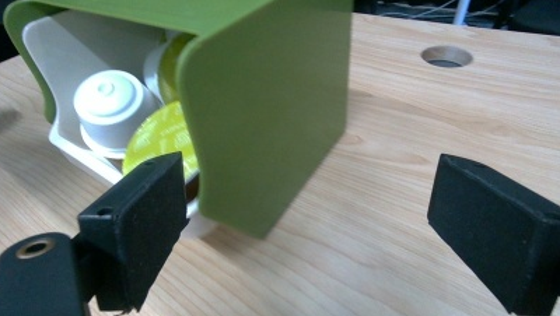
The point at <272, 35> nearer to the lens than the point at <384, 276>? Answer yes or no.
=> Yes.
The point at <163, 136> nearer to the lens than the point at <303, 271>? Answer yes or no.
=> Yes.
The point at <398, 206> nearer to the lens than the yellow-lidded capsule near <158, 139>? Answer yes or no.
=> No.
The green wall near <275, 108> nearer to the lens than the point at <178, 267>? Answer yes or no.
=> Yes.
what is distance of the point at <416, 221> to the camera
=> 18.7 centimeters.
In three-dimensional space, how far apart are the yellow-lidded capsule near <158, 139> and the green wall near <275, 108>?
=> 5.8 centimeters.
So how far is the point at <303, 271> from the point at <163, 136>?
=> 10.5 centimeters.
